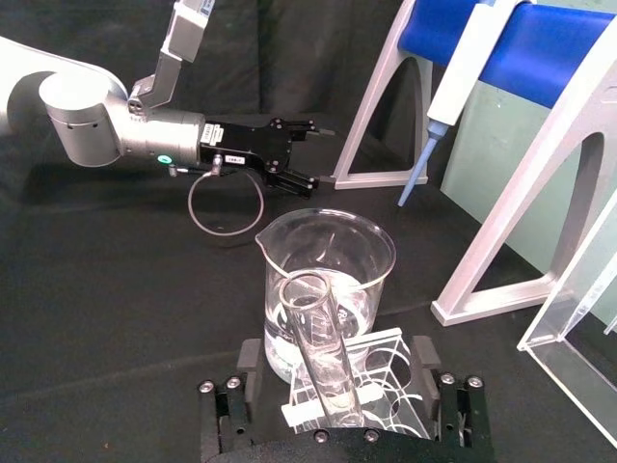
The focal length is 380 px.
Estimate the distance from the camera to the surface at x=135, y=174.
Around 0.566 m.
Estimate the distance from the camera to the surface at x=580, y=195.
Around 0.339 m.
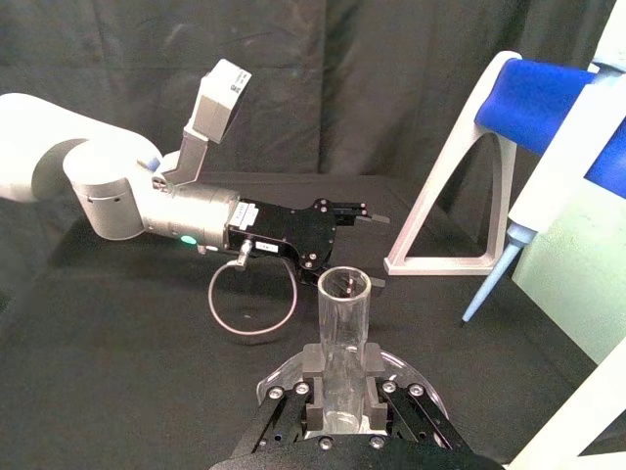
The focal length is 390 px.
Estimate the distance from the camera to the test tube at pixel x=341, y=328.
Around 0.136 m.
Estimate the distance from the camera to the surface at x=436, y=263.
Around 0.525 m.
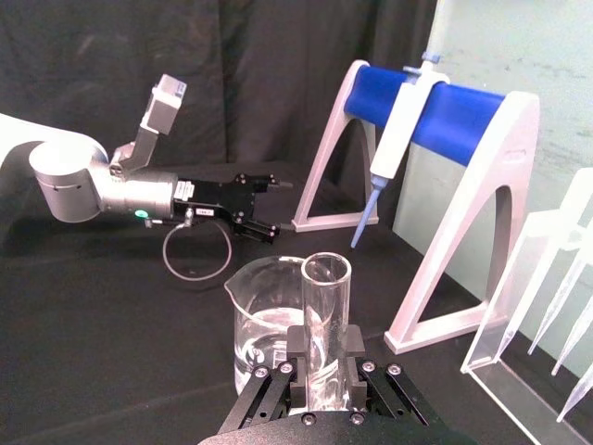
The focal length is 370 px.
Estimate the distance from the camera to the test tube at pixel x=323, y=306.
Around 0.133 m.
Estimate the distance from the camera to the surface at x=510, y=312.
Around 0.341 m.
